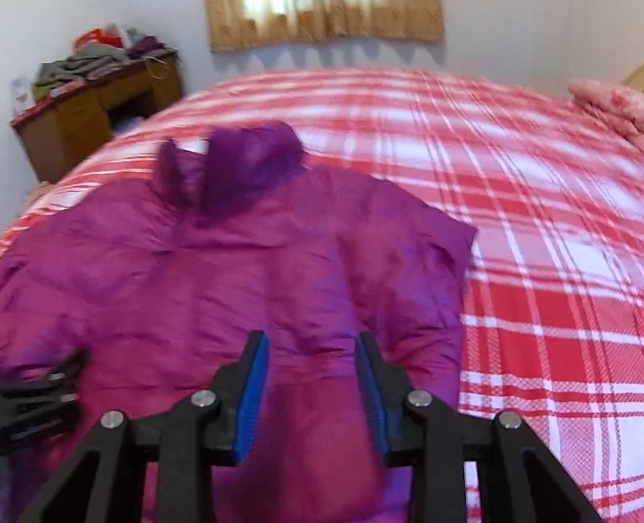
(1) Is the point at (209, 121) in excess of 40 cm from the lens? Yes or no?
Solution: Yes
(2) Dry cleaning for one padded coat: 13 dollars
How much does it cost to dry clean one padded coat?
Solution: It costs 13 dollars.
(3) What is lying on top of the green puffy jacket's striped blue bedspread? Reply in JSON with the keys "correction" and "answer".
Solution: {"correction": "The puffy jacket is purple, not green, and the bedspread is red and white plaid, not striped blue.", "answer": "The purple jacket is lying on the bedspread."}
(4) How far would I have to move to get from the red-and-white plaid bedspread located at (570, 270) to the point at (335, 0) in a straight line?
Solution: 191.2 cm
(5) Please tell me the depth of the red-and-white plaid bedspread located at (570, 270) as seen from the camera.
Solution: 20.0 cm
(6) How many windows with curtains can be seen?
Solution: Just one
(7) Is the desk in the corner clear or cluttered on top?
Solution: The top of the desk is cluttered with clothes and other things.
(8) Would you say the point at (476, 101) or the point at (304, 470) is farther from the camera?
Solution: The point at (476, 101)
